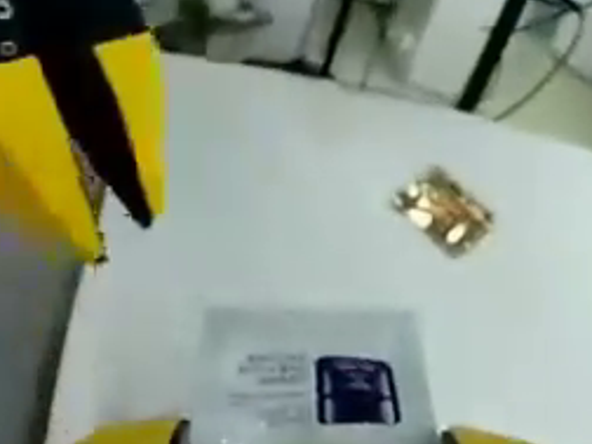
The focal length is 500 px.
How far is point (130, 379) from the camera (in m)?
0.192
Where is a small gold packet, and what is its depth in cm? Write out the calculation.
Pixel: (435, 205)
Endpoints: (411, 182), (478, 241)
Span in the image = √((478 − 411)² + (241 − 182)²) = 89 px
Actual span ≈ 6.3 cm
Depth = focal length × actual span / span in the image = 500 × 6.3 / 89 = 35.4 cm
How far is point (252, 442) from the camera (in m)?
0.112
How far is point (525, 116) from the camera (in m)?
2.380
